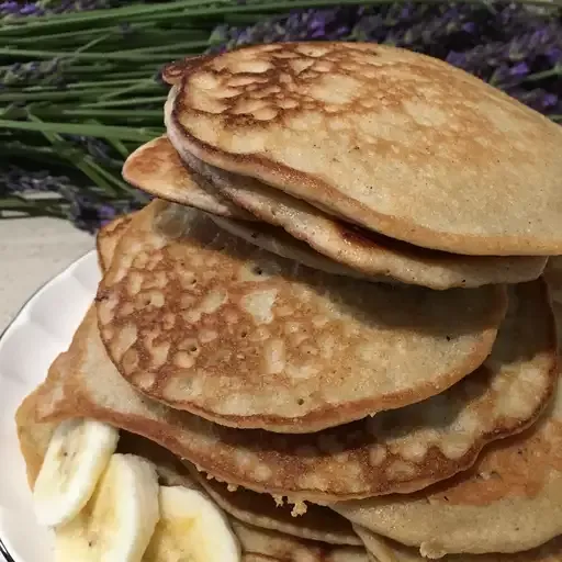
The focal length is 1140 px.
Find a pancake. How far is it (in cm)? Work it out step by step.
Position in the image: (338, 448)
Edges: (22, 439), (540, 408)
Apparent span = sqrt((540 - 22)^2 + (439 - 408)^2) = 519 px
Real span: about 14.1 cm
Depth = focal length * real span / apparent span = 1140 * 14.1 / 519 = 31.0 cm
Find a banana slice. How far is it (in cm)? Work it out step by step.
Position in the image: (71, 469)
Edges: (43, 524), (98, 422)
Apparent span = sqrt((98 - 43)^2 + (524 - 422)^2) = 116 px
Real span: about 3.3 cm
Depth = focal length * real span / apparent span = 1140 * 3.3 / 116 = 32.4 cm
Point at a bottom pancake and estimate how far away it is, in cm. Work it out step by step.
Position in the image: (278, 513)
Edges: (192, 475), (359, 541)
Apparent span = sqrt((359 - 192)^2 + (541 - 475)^2) = 180 px
Real span: about 5.0 cm
Depth = focal length * real span / apparent span = 1140 * 5.0 / 180 = 31.7 cm
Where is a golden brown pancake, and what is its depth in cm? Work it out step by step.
Position in the image: (311, 226)
Edges: (126, 167), (538, 276)
Apparent span = sqrt((538 - 126)^2 + (276 - 167)^2) = 426 px
Real span: about 10.8 cm
Depth = focal length * real span / apparent span = 1140 * 10.8 / 426 = 28.9 cm
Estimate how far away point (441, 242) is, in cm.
27.5
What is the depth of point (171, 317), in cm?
32.2
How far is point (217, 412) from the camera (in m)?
0.29
